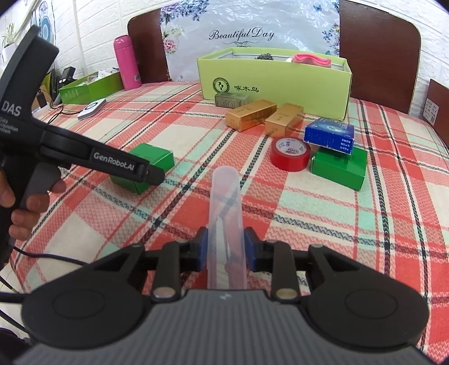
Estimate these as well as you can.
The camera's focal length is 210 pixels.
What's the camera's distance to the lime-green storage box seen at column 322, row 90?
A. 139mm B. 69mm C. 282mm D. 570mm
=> C. 282mm
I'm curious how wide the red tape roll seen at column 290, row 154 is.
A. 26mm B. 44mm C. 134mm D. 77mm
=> B. 44mm
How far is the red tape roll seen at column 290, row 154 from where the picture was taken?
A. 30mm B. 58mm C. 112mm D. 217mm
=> D. 217mm
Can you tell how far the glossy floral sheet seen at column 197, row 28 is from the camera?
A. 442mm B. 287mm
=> A. 442mm
